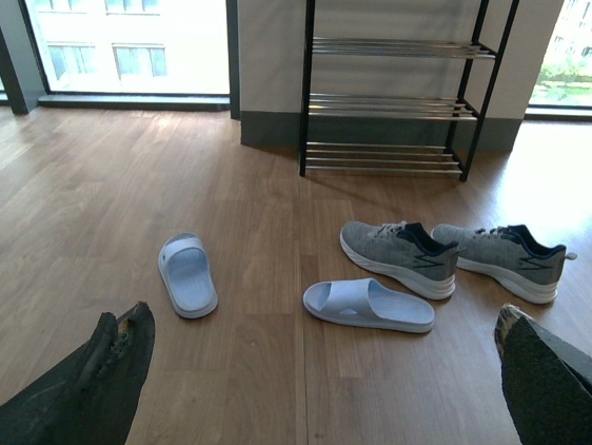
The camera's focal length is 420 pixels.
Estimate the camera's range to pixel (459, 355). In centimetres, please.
Roughly 70.3 centimetres
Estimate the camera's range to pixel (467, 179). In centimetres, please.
Roughly 124.8 centimetres
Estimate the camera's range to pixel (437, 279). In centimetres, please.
Roughly 80.7 centimetres
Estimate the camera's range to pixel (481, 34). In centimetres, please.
Roughly 124.1 centimetres
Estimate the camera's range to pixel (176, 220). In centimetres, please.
Roughly 101.3 centimetres
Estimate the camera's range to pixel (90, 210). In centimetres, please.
Roughly 105.3 centimetres
